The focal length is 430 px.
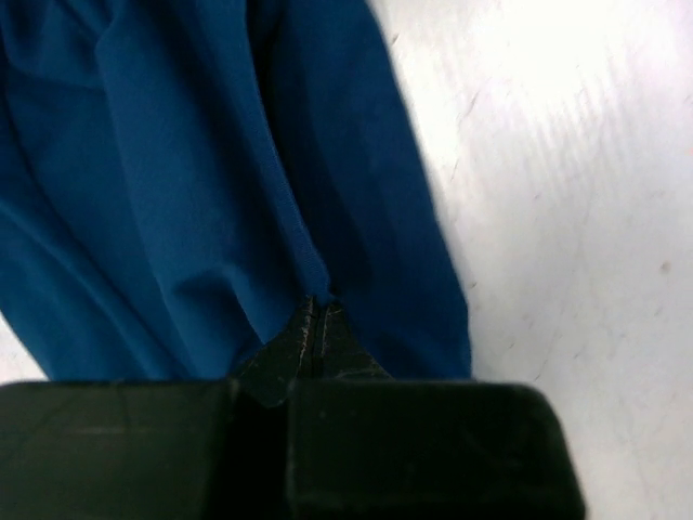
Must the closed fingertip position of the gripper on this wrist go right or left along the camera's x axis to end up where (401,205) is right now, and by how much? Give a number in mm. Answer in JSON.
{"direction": "right", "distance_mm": 28}

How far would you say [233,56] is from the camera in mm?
147

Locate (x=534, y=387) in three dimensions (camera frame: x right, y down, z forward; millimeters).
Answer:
(78, 49, 168)

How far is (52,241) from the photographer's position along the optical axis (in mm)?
180

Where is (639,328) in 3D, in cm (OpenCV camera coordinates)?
(11.1, 2.4, 15.4)

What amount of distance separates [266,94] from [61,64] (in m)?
0.08

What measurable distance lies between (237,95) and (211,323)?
3.29 inches

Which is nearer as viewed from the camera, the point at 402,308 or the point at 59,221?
the point at 402,308

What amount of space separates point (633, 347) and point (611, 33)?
0.359 feet

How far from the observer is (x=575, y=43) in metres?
0.14

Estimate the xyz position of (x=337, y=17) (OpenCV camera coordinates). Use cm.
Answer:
(0.0, -8.4, 14.5)

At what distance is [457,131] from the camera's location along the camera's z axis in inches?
6.04

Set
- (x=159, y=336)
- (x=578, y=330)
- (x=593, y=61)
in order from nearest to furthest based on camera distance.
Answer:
(x=593, y=61), (x=578, y=330), (x=159, y=336)

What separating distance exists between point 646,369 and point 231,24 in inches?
7.65

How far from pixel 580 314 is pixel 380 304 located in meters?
0.07

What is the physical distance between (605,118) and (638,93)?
11mm

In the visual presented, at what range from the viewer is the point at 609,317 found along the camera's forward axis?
156mm

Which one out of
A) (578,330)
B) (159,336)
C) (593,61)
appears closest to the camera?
(593,61)

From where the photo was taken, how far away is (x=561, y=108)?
0.472 feet

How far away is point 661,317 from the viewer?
15.2 cm

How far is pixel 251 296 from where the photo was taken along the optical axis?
0.15m

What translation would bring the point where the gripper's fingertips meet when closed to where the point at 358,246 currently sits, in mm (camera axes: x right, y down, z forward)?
(13, -23, 11)

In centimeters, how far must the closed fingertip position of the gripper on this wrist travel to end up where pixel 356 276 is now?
2.1

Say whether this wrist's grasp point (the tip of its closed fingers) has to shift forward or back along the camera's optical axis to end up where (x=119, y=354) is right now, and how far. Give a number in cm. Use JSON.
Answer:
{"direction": "forward", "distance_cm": 3.8}

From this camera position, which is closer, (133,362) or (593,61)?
(593,61)

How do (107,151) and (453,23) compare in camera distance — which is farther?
(107,151)

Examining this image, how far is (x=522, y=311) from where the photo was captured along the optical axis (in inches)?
6.40
